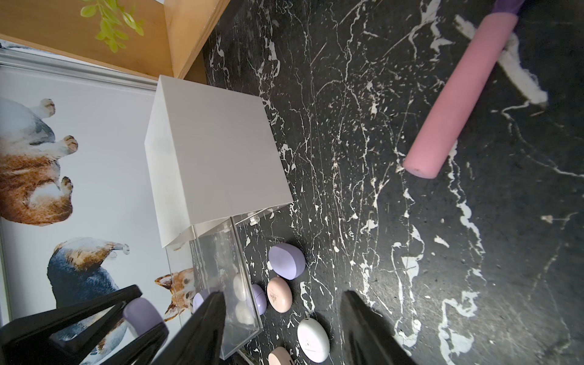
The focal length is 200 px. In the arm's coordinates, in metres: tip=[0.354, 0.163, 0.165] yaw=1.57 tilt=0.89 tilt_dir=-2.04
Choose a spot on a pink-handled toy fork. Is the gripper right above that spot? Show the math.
Pink-handled toy fork: at (458, 95)
Spot straight below the gripper: (401, 231)
Error right in the picture ≈ 0.037 m
Error up in the picture ≈ 0.105 m
Picture right, in the arm's axes = (cos(yaw), sin(yaw)) = (cos(1.57), sin(1.57)) = (0.001, 1.000)
Picture up, in the arm's axes = (-sin(yaw), cos(yaw)) = (-1.000, 0.001)
Move = error right × picture right + error up × picture up = 0.037 × (0.001, 1.000) + 0.105 × (-1.000, 0.001) = (-0.105, 0.037) m
New position = tip + move = (0.354, 0.163) + (-0.105, 0.037) = (0.249, 0.200) m
Distance to move = √((-0.105)² + 0.037²) = 0.111 m
Lined up (within 0.02 m)? 0.111 ≥ 0.02, so no
